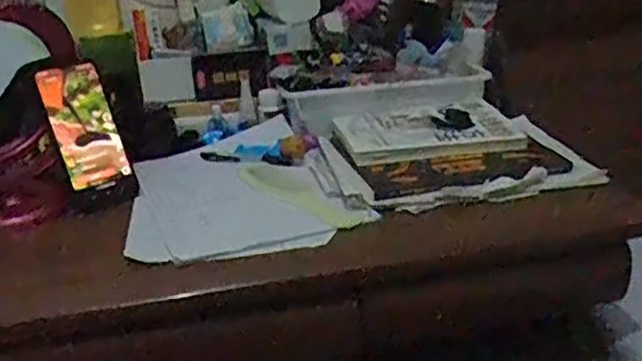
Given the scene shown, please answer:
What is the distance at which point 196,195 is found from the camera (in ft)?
2.521

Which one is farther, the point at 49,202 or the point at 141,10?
the point at 141,10

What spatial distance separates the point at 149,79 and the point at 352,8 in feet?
1.005

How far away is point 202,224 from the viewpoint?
2.289 ft

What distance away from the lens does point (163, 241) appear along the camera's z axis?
2.168 ft

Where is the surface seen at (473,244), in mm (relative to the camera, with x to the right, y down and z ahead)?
(167, 70, 747)

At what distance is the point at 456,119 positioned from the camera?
84.3cm

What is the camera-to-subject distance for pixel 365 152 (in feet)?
2.565

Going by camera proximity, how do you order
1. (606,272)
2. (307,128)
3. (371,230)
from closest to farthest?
(371,230)
(606,272)
(307,128)

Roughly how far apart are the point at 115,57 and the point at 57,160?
0.303 m

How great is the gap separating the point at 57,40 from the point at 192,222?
0.256 meters

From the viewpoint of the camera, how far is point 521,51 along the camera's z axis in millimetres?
1032

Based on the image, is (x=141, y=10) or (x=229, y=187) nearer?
(x=229, y=187)

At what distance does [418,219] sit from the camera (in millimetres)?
716

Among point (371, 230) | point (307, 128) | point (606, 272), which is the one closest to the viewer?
point (371, 230)

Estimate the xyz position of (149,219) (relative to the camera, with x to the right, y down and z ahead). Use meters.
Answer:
(-0.178, 0.041, 0.707)

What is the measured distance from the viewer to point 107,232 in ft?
2.477

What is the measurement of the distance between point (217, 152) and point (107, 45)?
270 mm

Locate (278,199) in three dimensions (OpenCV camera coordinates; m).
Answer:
(-0.046, 0.021, 0.739)

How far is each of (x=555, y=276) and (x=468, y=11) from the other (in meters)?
0.484

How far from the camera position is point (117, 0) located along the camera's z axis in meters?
0.988

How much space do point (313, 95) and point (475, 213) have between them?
29.5 centimetres

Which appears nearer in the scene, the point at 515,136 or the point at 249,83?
the point at 515,136
